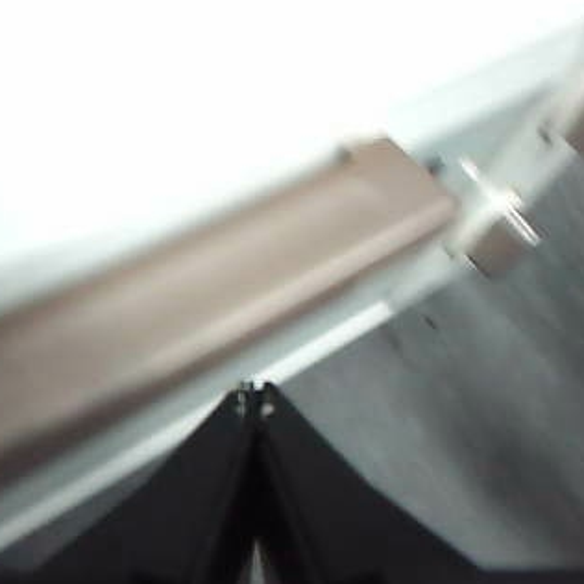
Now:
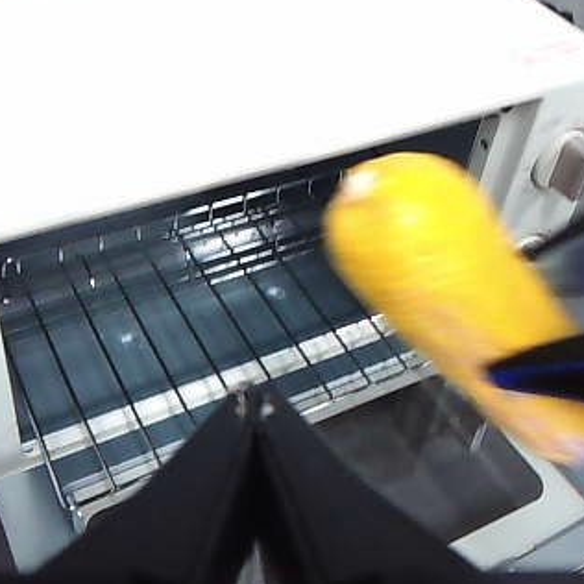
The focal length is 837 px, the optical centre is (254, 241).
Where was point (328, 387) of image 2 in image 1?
hidden
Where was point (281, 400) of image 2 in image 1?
on the gripper
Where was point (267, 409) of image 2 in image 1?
on the gripper
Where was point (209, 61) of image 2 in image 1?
out of view
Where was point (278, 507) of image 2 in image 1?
on the gripper
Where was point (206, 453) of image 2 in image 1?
on the gripper
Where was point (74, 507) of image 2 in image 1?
out of view
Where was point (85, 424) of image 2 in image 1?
out of view
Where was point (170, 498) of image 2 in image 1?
on the gripper
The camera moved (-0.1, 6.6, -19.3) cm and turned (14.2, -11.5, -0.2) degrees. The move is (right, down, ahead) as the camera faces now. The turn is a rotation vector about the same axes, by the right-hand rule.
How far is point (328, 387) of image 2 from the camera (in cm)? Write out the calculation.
Same point in image 1: hidden, so can't triangulate
Depth ≈ 47.8 cm
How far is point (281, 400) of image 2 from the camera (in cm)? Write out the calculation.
Same point in image 1: it moves with the camera, so can't triangulate
Depth ≈ 12.2 cm
